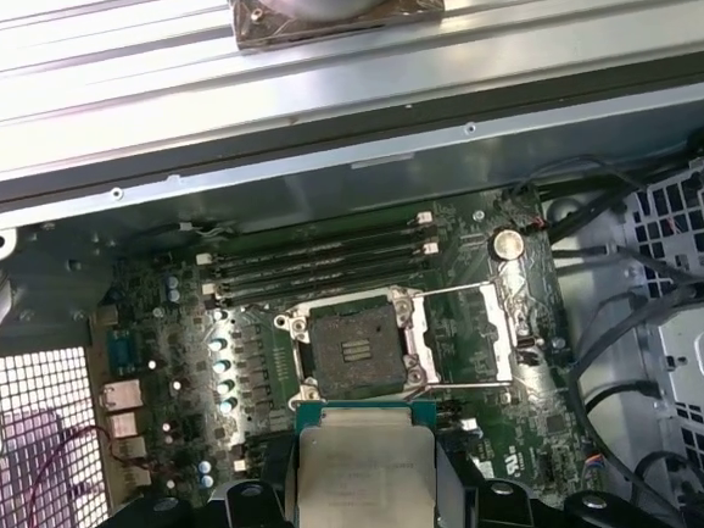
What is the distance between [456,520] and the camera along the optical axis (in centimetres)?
12.2

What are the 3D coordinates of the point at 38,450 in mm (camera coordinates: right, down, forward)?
(-154, 92, 229)

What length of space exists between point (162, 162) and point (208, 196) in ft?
0.192

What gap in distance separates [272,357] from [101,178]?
0.577 ft

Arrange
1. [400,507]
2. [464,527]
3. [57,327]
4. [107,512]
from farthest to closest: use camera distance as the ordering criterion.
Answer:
[107,512] > [57,327] > [400,507] > [464,527]

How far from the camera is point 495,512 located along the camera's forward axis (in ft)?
0.344

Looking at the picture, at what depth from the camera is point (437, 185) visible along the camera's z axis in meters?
0.303

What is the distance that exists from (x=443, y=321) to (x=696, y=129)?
182 millimetres

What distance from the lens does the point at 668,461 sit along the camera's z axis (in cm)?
33.5

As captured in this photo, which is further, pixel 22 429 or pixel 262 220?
pixel 262 220

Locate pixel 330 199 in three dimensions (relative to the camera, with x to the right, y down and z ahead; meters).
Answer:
(-0.013, -0.038, 0.283)

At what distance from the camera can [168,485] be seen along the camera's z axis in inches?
11.96

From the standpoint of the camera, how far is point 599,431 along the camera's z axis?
0.336m

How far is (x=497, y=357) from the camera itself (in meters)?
0.325

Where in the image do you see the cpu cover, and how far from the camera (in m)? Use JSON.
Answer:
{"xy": [467, 329], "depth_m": 0.327}

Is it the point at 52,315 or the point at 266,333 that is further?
the point at 266,333

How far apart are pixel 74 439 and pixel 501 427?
26.1 cm

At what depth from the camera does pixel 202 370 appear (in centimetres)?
32.2
